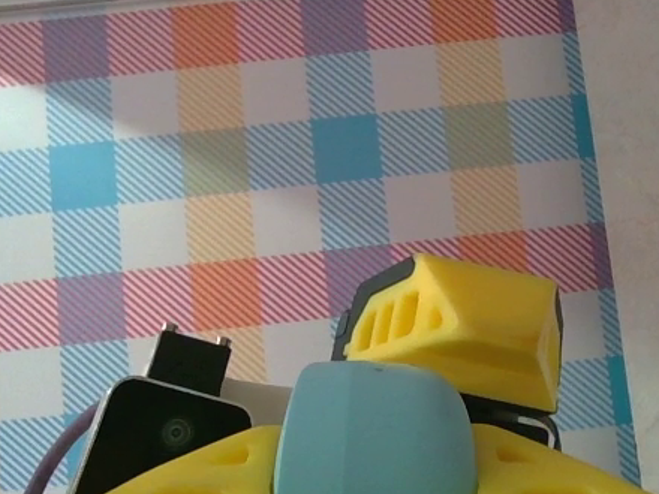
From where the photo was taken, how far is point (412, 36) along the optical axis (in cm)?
78.6

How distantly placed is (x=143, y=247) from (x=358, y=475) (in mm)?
758

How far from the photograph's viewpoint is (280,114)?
2.579ft

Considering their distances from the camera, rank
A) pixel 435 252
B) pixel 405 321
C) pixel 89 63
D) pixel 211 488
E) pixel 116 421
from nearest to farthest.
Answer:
pixel 211 488 → pixel 405 321 → pixel 116 421 → pixel 435 252 → pixel 89 63

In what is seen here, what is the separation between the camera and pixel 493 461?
3.00 inches

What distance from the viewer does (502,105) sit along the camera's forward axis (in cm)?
77.2

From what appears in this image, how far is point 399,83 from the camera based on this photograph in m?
0.781

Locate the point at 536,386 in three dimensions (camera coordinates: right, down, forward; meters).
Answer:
(0.046, 0.031, 0.129)

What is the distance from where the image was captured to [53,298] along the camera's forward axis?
788 mm

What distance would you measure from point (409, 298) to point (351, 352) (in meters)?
0.030

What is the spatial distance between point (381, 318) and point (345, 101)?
2.196 feet

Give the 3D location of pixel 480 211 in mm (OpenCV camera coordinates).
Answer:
(197, -46, 760)

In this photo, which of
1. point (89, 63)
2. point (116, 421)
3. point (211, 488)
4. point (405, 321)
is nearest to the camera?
point (211, 488)

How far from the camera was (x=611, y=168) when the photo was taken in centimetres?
63.9

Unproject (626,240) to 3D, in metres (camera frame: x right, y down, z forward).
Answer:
(0.324, -0.007, 0.620)

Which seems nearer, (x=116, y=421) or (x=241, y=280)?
(x=116, y=421)

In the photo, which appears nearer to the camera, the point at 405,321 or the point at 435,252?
the point at 405,321

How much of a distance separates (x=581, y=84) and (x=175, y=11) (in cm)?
56.0

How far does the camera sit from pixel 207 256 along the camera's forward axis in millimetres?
776

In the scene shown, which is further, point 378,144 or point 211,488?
point 378,144

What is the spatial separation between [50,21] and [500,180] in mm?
648

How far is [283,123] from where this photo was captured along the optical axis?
78.5 cm

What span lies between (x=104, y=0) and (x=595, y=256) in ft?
2.439
